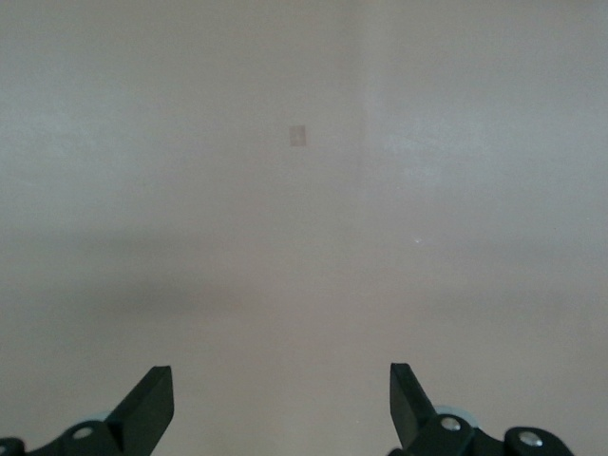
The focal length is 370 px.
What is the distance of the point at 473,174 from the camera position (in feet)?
1.86

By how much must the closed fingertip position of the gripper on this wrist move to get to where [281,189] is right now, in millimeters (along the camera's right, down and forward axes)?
(-27, -126, 387)

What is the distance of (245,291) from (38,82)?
1.355 ft

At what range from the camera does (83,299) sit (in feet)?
1.82

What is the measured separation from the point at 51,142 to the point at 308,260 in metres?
0.41

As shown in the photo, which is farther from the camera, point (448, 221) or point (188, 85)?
point (448, 221)

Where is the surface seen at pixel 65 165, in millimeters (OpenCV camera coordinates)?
(-348, -95, 525)

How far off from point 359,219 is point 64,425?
56.7 centimetres

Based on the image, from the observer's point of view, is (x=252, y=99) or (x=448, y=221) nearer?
(x=252, y=99)

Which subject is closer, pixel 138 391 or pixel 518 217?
pixel 138 391

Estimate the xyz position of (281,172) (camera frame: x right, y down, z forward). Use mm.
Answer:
(-38, -89, 547)

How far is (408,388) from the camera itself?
12.5 cm

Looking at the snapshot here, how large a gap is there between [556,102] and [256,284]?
538 mm

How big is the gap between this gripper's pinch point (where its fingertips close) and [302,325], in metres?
0.43

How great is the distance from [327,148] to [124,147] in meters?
0.29

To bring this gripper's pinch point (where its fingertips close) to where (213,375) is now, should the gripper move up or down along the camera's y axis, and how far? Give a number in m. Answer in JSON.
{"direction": "down", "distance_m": 0.167}

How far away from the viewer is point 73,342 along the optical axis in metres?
0.56

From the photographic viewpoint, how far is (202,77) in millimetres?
521

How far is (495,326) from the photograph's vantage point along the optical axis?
605mm

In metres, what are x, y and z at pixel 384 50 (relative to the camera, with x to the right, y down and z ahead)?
(0.112, -0.264, 0.532)

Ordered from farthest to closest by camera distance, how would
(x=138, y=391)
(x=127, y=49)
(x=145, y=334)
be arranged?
(x=145, y=334), (x=127, y=49), (x=138, y=391)

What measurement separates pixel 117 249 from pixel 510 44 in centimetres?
66.1

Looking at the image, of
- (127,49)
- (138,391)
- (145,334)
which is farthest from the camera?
(145,334)

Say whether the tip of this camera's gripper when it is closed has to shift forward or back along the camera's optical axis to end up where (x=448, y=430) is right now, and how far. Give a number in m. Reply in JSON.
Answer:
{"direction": "back", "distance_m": 0.065}

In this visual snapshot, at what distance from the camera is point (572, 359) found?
2.045 ft

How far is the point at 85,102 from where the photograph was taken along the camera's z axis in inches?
20.26

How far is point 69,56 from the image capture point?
1.656ft
